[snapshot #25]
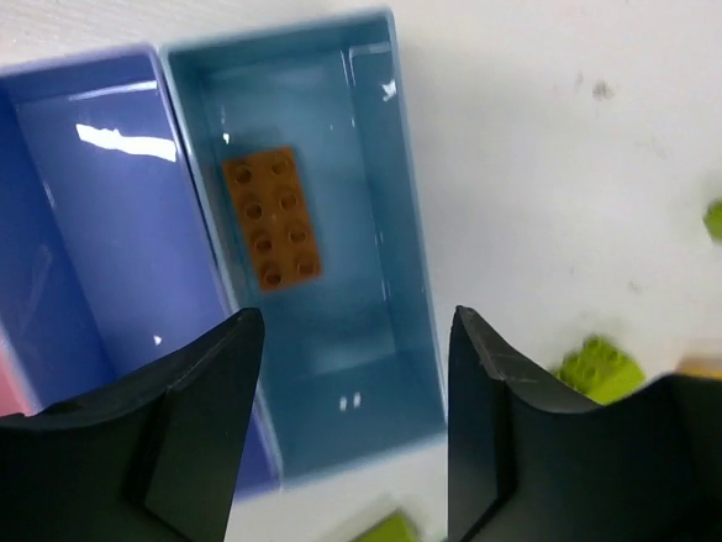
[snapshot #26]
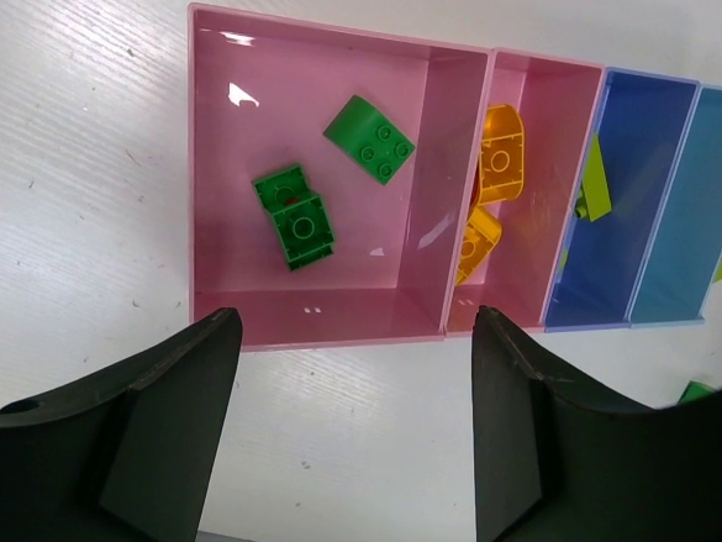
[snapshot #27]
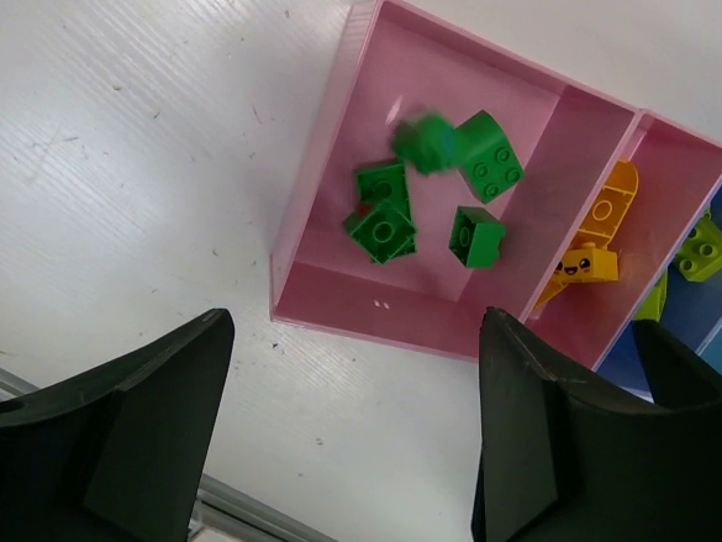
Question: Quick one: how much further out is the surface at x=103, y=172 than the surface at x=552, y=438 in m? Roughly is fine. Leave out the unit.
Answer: 0.20

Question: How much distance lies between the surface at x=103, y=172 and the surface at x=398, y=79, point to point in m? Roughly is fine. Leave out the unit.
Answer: 0.18

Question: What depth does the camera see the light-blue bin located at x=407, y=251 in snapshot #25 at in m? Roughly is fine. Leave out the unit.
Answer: 0.20

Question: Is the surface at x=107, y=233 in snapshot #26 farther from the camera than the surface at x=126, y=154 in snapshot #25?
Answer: yep

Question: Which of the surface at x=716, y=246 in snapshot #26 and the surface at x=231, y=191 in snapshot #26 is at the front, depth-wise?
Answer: surface at x=231, y=191 in snapshot #26

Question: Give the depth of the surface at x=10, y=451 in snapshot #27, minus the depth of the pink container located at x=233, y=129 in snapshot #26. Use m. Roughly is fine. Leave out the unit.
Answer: -0.22

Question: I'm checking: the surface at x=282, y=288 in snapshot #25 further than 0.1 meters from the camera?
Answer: yep

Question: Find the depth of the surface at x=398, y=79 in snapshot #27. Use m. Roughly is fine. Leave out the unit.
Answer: 0.28

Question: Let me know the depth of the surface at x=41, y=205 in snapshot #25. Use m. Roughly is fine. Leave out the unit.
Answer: 0.20

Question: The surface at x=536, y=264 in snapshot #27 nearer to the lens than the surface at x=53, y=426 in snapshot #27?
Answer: nope

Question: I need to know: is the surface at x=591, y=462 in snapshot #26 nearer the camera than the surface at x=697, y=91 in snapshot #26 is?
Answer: yep

